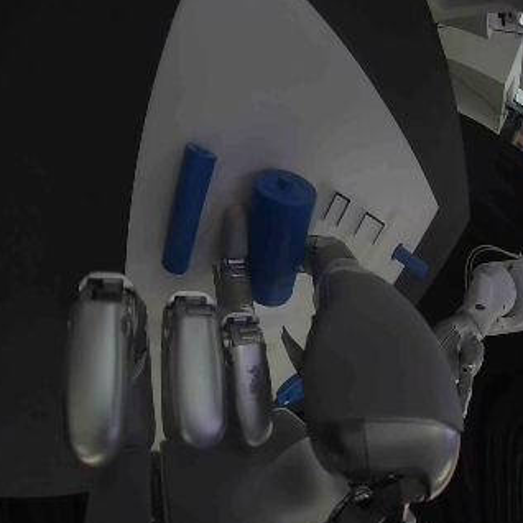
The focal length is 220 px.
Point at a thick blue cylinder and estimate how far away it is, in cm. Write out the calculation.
Location: (278, 231)
Edges: (247, 232), (305, 245)
Apparent size = sqrt((305 - 247)^2 + (245 - 232)^2) = 59 px
Real size ≈ 3.0 cm
Depth = focal length * real size / apparent size = 220 * 3.0 / 59 = 11.2 cm
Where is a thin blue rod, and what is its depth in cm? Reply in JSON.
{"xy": [188, 204], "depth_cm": 8.8}
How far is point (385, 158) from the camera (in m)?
0.165
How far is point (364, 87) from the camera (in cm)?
11.8
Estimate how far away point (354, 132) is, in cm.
13.4
